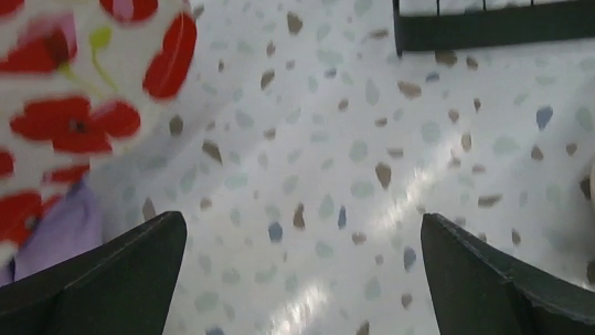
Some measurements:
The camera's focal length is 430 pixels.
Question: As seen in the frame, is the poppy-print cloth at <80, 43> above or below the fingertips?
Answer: In the frame, the poppy-print cloth at <80, 43> is above the fingertips.

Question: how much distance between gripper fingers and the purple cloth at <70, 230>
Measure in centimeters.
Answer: 23.6 cm in a straight line.

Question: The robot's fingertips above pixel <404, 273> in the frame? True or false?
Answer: True.

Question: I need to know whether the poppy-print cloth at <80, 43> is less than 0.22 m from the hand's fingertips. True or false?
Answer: true

